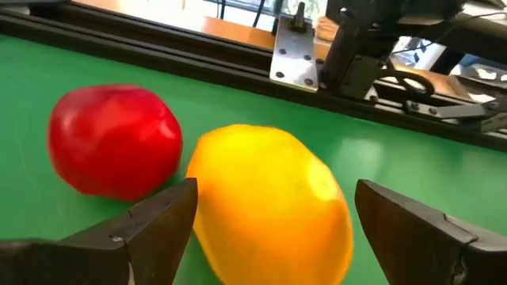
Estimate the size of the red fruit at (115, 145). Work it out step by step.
True span ≈ 6.3 cm
Edges: (115, 85), (115, 197)
Apparent span = 197 − 85 = 112 px
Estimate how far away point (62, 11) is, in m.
0.274
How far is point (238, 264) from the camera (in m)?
0.101
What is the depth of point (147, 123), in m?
0.136
